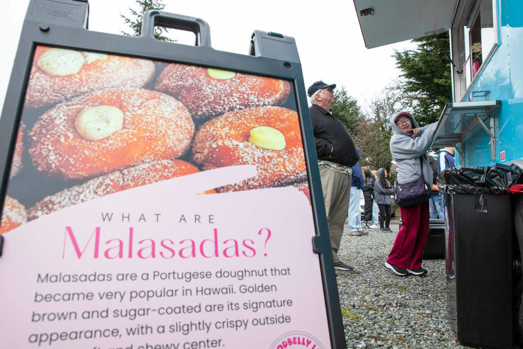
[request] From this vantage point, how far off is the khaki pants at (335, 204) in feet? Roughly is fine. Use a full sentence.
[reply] The range from the camera to the khaki pants at (335, 204) is 14 feet.
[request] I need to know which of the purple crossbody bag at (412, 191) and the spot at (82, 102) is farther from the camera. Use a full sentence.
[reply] Between the purple crossbody bag at (412, 191) and the spot at (82, 102), the one lying at greater depth is the purple crossbody bag at (412, 191).
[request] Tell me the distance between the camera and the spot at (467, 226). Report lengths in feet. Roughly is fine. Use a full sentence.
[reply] The spot at (467, 226) lies at roughly 10 feet from the camera.
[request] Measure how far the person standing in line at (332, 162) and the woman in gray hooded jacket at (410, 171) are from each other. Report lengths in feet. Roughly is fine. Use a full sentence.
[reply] The woman in gray hooded jacket at (410, 171) lies at a distance from the person standing in line at (332, 162) of about 3 feet.
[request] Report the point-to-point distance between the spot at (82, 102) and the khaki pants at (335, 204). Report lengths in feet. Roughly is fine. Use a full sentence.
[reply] distance from the spot at (82, 102) to the khaki pants at (335, 204) is roughly 9 feet
